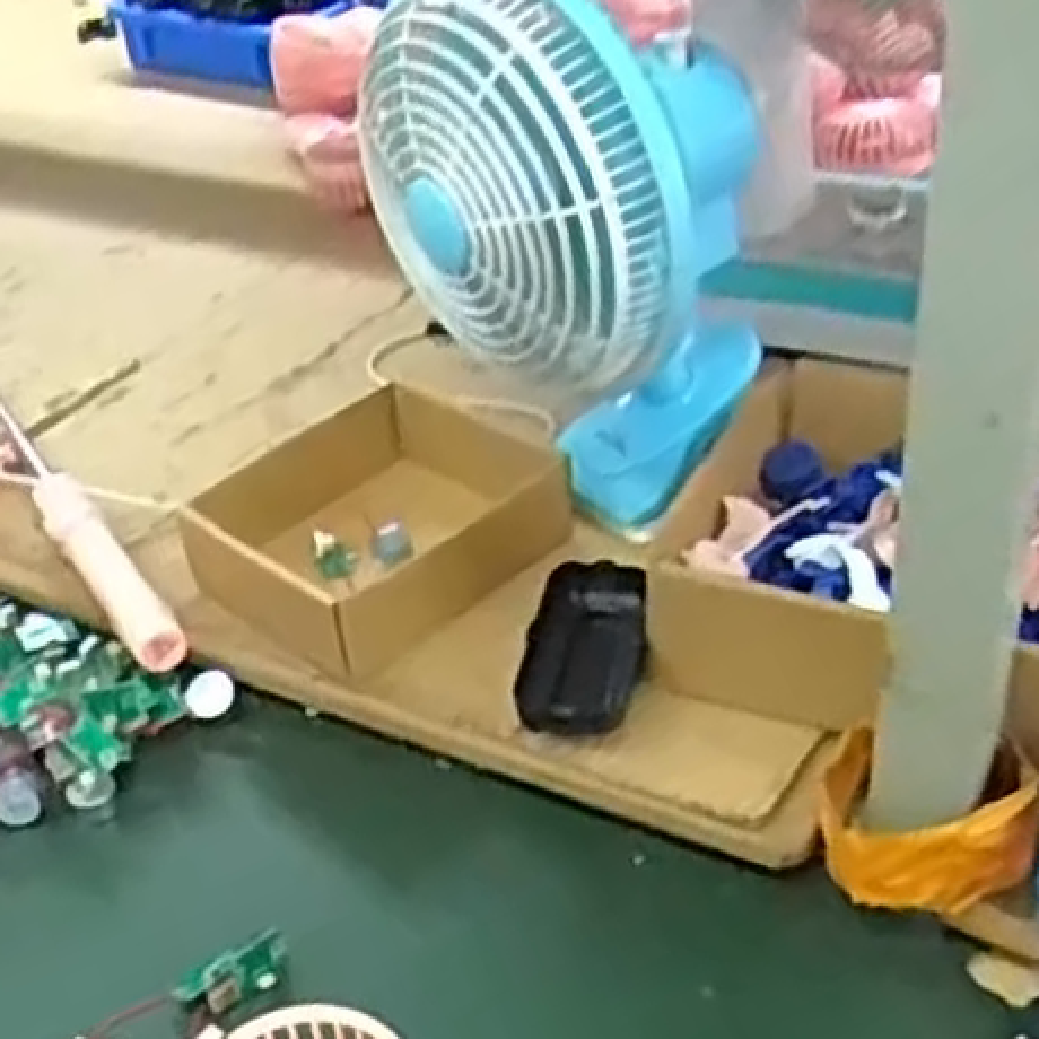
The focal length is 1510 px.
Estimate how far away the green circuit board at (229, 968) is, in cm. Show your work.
Opposite edges: (177, 1004), (285, 948)
Real size: about 5.0 cm
Size in the image = sqrt((285 - 177)^2 + (1004 - 948)^2) = 122 px
Distance from the camera = focal length * real size / size in the image = 1510 * 5.0 / 122 = 61.9 cm
